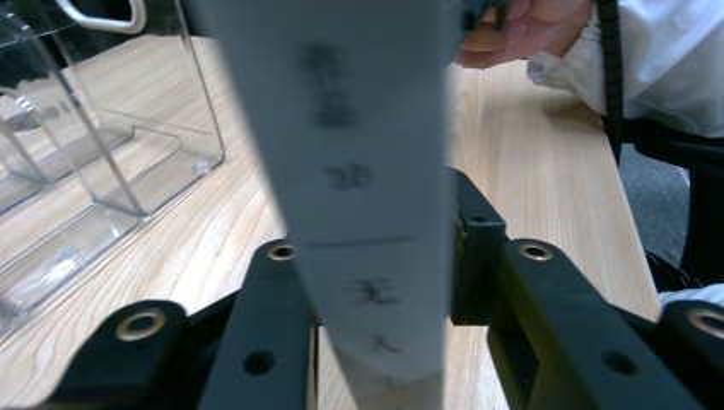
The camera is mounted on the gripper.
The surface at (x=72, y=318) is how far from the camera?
19.0 centimetres
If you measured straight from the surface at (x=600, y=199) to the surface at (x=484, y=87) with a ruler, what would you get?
17.6 centimetres
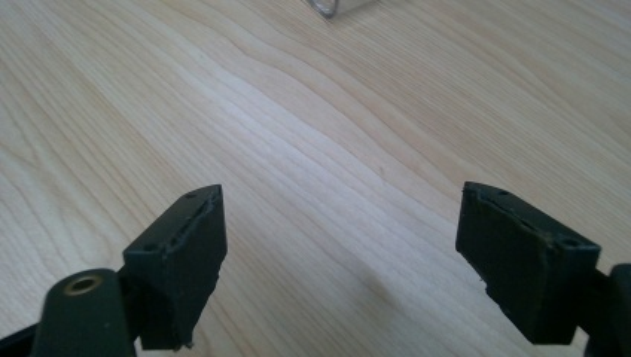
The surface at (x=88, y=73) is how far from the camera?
15.5 centimetres
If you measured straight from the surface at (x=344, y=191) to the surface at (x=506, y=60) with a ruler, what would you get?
14.9 centimetres
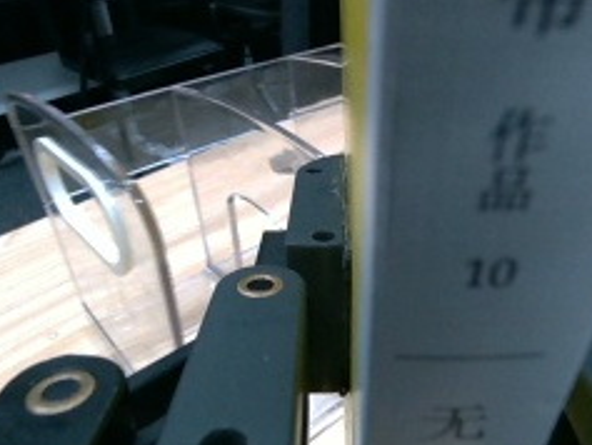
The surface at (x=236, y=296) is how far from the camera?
7.6 centimetres
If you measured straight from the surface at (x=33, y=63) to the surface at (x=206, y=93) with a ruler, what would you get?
179.2 centimetres
